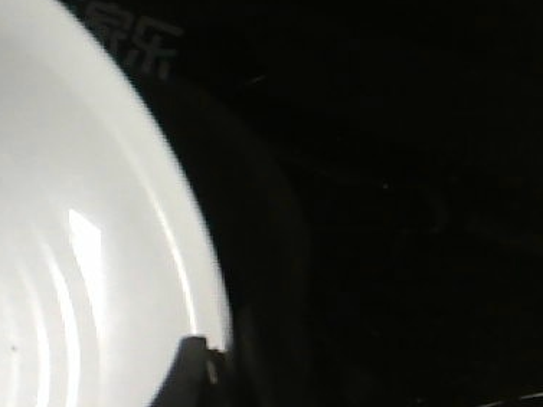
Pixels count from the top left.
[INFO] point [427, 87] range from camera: 18.4 centimeters
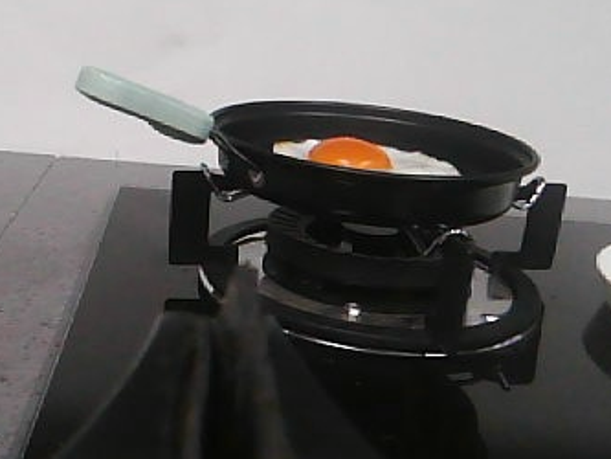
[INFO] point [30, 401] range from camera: 34.8 centimeters
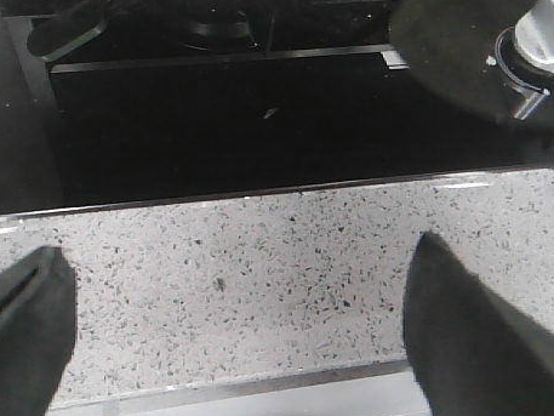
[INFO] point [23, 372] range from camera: 9.0 centimeters
